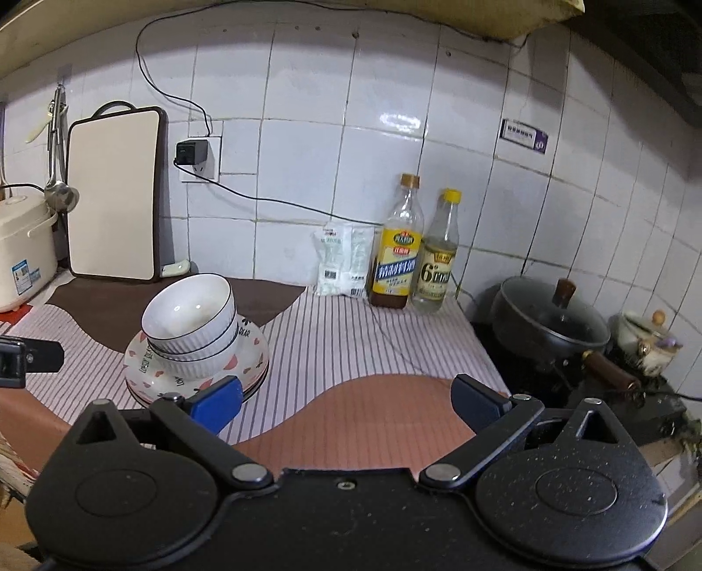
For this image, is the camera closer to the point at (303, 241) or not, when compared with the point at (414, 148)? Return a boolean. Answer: False
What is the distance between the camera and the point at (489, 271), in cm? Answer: 68.3
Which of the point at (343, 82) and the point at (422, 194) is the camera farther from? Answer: point at (422, 194)
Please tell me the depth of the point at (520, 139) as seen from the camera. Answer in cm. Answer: 53.6
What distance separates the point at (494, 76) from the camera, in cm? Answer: 47.4
